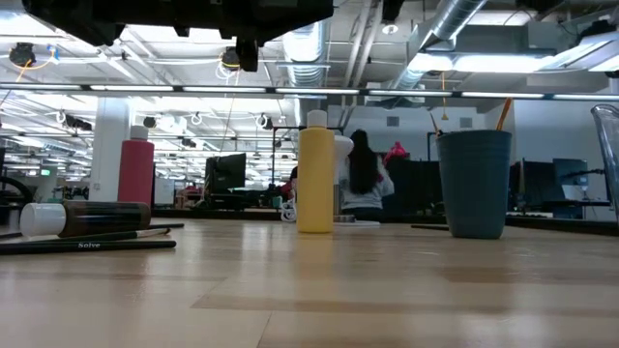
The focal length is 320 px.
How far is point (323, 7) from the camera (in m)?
0.29
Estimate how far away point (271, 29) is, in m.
0.29
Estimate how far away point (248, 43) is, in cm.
35.4
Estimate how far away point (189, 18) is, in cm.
27.8
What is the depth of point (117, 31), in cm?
33.3
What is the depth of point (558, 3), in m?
0.34
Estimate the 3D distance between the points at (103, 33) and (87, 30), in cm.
4.8
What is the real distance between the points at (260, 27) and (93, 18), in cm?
13.8
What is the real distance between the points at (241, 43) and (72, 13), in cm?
15.2
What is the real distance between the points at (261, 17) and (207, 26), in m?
0.05
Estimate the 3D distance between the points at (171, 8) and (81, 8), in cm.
7.3
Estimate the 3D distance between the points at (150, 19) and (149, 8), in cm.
1.3
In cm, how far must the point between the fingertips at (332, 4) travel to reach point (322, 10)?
1.2
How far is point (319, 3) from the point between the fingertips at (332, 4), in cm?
1.6
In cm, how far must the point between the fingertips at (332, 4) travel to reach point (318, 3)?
1.7
